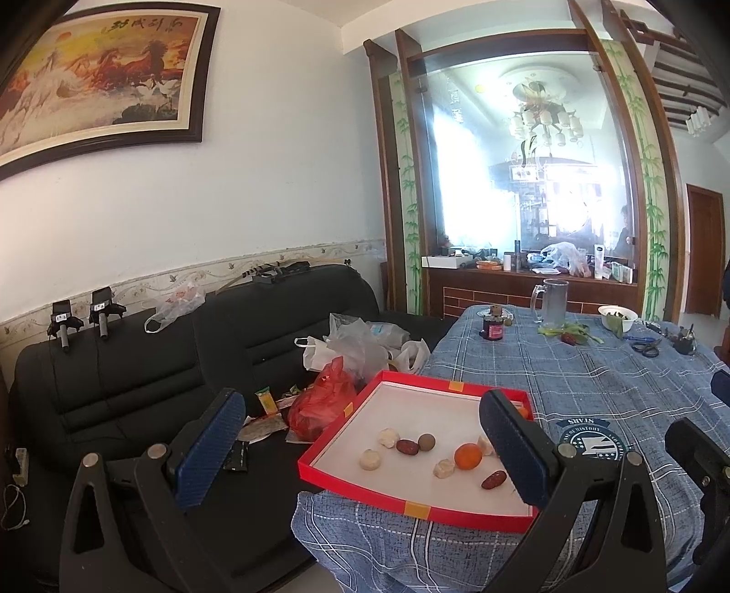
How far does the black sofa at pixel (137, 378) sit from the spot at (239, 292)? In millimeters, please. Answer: 559 millimeters
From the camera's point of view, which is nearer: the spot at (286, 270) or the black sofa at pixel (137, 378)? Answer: the black sofa at pixel (137, 378)
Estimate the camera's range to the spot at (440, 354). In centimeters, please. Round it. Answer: 61 centimeters
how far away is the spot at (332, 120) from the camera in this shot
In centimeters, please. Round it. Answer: 152 centimeters
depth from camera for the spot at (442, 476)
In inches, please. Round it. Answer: 10 inches
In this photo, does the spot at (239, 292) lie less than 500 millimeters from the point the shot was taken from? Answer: no
